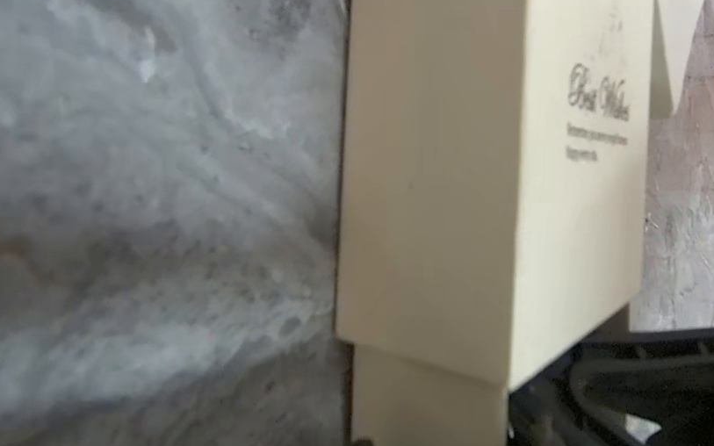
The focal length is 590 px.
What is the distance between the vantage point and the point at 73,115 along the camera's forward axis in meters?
0.075

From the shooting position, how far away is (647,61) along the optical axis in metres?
0.133

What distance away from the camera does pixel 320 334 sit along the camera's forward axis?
0.110 meters

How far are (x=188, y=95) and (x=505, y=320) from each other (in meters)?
0.055

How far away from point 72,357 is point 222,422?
0.026 m

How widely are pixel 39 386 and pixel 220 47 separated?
45 mm

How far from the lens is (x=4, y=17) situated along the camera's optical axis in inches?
2.69

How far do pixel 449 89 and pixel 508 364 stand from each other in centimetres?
4.1

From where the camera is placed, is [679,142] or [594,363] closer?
[594,363]

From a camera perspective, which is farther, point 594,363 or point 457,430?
point 594,363

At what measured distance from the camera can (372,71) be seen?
0.335ft

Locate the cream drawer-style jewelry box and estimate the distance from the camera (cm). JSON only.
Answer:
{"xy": [496, 131], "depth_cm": 8.7}

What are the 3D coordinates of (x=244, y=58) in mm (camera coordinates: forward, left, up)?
(91, 17, 24)

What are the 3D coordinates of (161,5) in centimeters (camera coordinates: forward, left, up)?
(8.1, 2.5, 2.8)

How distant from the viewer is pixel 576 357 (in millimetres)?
124

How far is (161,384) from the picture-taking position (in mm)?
89

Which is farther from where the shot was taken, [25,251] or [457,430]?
[457,430]

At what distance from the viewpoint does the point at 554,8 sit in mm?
89
